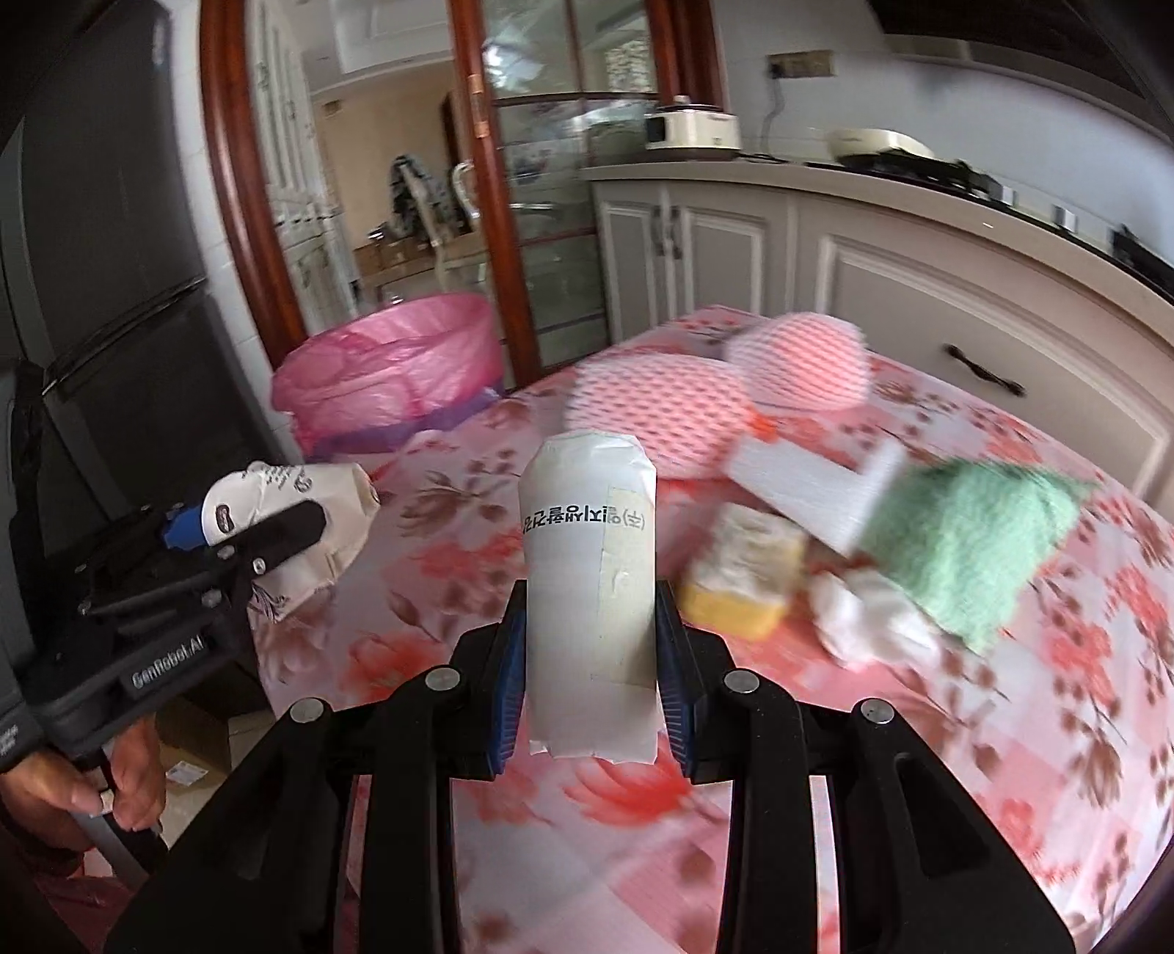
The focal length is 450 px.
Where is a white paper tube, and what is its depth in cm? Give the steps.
Location: (591, 580)
Endpoints: (527, 598), (654, 595)
Size in pixels = √((654 - 527)² + (598 - 595)²) = 127 px
Real size ≈ 3.2 cm
Depth = focal length × real size / size in pixels = 450 × 3.2 / 127 = 11.3 cm
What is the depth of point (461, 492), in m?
0.32
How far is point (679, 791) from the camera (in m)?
0.15
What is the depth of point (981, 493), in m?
0.15
